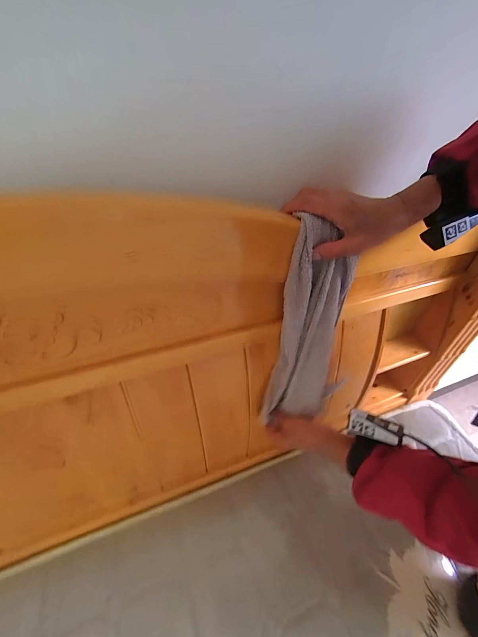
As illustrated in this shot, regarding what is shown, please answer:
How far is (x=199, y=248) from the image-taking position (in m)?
0.311

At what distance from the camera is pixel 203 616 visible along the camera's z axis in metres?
0.477

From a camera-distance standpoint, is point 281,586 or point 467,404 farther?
point 467,404

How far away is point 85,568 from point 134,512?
0.358 ft

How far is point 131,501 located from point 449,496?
0.540 meters

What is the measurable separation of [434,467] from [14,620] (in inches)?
27.69

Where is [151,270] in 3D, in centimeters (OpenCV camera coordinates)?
(-9.6, -5.2, 30.9)

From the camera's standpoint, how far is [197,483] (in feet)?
2.021

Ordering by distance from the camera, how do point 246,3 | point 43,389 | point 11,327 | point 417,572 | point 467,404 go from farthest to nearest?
point 467,404 → point 417,572 → point 43,389 → point 11,327 → point 246,3

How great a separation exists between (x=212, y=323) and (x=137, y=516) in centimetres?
47.1

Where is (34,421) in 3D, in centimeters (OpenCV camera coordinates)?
(-27.0, 13.5, 37.1)

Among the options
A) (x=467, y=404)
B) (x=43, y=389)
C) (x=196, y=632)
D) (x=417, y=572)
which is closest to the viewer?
(x=43, y=389)

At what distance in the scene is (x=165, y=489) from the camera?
0.588 m

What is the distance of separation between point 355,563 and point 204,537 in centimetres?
29.2

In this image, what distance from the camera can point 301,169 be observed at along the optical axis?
0.431m

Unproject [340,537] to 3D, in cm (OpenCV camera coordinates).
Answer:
(20.2, 44.0, 56.4)

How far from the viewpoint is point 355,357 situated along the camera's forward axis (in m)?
0.553

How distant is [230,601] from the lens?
1.617ft

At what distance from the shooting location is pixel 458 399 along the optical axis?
1335mm

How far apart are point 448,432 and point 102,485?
801mm

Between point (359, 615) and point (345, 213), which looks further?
point (359, 615)

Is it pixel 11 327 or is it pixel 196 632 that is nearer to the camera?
pixel 11 327

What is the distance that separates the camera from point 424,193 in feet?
1.071
